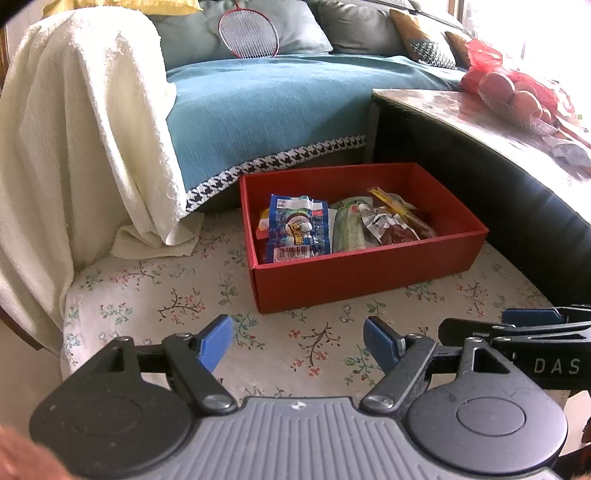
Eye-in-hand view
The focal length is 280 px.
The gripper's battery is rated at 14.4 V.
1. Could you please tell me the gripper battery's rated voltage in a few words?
14.4 V
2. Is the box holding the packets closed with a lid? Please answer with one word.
No
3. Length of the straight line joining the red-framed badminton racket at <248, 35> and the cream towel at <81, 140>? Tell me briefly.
About 0.75 metres.
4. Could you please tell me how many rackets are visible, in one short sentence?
There is one racket.
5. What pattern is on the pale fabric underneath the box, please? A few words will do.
Floral sprigs with small leaves
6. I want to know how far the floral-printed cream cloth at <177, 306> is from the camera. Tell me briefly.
About 0.29 metres from the camera.
